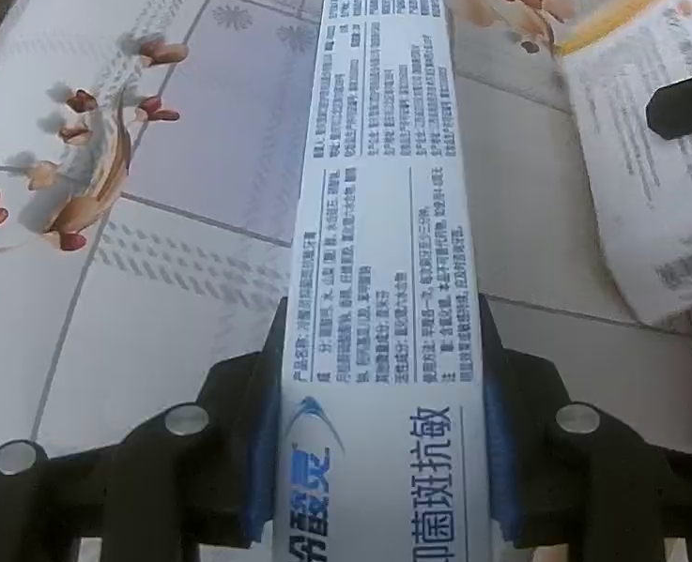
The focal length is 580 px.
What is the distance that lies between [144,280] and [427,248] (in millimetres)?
74

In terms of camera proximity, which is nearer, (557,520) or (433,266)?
(557,520)

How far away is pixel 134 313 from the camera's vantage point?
135 mm

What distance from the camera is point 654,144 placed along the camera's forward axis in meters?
0.171

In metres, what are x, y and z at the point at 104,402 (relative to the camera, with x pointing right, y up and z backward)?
(-0.055, -0.030, -0.124)

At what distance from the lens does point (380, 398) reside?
0.095m

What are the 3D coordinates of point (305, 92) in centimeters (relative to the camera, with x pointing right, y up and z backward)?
(-1.4, 6.2, -18.4)

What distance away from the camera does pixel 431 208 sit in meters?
0.111

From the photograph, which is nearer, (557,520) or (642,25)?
(557,520)

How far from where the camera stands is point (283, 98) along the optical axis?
7.09 inches

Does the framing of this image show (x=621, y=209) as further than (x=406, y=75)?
Yes

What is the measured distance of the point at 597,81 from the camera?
200mm

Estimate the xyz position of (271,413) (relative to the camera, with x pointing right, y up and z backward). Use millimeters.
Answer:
(-12, -21, -91)

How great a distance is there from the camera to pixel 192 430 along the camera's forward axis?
0.264 ft

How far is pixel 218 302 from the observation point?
0.143 meters

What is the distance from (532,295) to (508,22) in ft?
0.474

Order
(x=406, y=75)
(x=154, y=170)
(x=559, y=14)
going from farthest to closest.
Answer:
(x=559, y=14) > (x=154, y=170) > (x=406, y=75)

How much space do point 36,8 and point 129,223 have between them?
0.110 metres

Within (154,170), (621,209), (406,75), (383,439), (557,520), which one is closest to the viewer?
(557,520)

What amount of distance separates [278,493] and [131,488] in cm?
2.7

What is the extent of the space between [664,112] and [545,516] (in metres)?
0.144

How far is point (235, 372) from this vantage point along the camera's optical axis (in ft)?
0.317
